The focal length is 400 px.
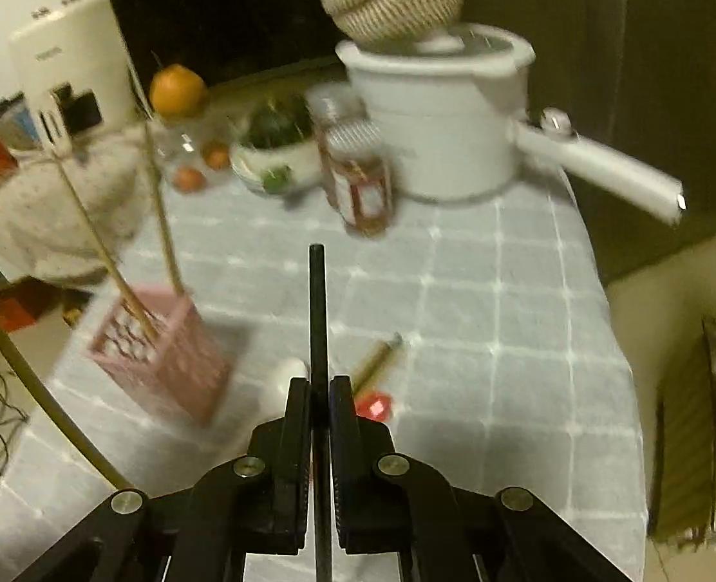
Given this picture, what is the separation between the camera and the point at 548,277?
14.45 inches

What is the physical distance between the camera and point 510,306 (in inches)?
13.91

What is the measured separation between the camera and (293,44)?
53.2 centimetres

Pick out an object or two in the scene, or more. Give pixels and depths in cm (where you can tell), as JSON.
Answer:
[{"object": "green squash", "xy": [275, 145], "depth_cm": 47.9}, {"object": "grey checked tablecloth", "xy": [481, 299], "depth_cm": 36.3}, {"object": "wooden-handled utensil", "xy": [378, 360], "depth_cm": 33.2}, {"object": "white pot", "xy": [442, 119], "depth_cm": 37.2}, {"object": "jar", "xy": [362, 177], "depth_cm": 38.1}, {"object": "black chopstick", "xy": [318, 299]}]

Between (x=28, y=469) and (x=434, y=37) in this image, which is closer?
(x=28, y=469)

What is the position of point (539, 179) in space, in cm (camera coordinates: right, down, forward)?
(24.3, -14.5, 47.4)

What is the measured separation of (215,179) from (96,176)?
0.243 metres

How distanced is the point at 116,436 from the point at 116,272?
156 mm

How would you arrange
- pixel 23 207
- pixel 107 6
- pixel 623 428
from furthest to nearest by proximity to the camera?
pixel 23 207
pixel 107 6
pixel 623 428

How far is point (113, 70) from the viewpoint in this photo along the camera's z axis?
0.529 metres

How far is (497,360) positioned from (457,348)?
3.7cm

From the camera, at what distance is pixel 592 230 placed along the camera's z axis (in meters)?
0.610

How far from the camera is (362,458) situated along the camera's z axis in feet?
0.265

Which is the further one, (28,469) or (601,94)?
(601,94)

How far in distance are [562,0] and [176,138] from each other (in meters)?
0.601

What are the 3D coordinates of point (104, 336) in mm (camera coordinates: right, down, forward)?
(-197, 36, 263)

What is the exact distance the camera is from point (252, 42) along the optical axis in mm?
512

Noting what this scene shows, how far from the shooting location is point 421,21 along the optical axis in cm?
34.9
